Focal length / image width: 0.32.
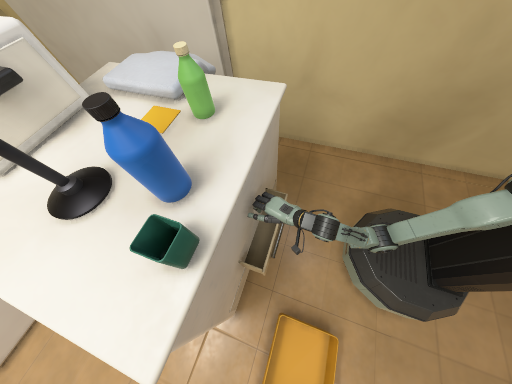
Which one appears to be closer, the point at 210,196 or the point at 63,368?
the point at 210,196

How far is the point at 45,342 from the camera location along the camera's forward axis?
109.7 centimetres

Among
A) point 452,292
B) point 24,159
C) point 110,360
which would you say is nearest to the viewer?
point 110,360

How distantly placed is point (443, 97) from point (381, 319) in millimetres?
1353

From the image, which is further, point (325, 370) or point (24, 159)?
point (325, 370)

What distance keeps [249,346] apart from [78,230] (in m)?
1.02

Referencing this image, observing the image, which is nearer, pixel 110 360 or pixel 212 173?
pixel 110 360

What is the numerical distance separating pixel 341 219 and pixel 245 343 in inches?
39.25

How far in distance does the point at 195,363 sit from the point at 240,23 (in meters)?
1.99

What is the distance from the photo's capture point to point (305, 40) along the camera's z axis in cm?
107.5

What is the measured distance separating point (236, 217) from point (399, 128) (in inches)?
56.59

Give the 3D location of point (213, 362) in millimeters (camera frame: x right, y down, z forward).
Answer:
(-233, 934, 995)

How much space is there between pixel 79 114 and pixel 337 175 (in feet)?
5.32

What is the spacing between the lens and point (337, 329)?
1.02 m

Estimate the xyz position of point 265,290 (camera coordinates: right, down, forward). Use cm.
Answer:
(6.0, 62.2, 114.6)

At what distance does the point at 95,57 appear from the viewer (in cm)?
162.5

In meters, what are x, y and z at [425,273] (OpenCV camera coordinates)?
(0.843, 0.405, 0.903)

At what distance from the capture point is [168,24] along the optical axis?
1.19m

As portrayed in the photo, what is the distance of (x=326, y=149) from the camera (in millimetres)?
1665

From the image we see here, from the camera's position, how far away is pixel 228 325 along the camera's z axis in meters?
1.07

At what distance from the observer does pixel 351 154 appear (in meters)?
1.62

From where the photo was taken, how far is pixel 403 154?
1.50 meters

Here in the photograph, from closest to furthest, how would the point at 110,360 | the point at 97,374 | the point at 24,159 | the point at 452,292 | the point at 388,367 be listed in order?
the point at 110,360 < the point at 24,159 < the point at 452,292 < the point at 388,367 < the point at 97,374
